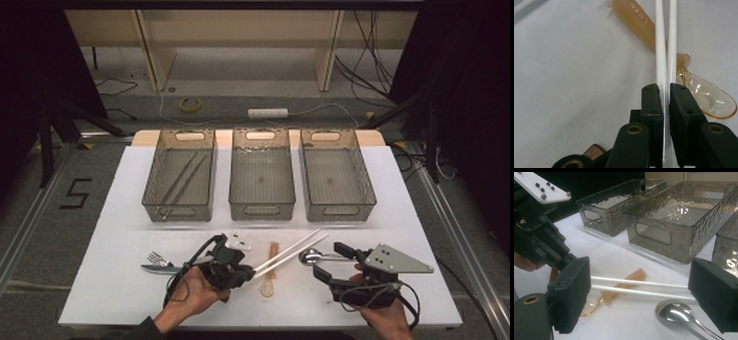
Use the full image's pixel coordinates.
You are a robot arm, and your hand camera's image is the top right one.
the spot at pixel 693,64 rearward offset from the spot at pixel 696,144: 3.2 in
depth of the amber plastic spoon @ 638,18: 5.8 in
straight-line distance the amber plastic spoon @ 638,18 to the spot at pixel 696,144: 4.2 in
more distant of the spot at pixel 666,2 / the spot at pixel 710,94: The spot at pixel 666,2
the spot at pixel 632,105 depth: 5.5 in
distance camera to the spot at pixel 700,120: 2.9 in
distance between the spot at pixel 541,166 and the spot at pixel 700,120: 4.2 in
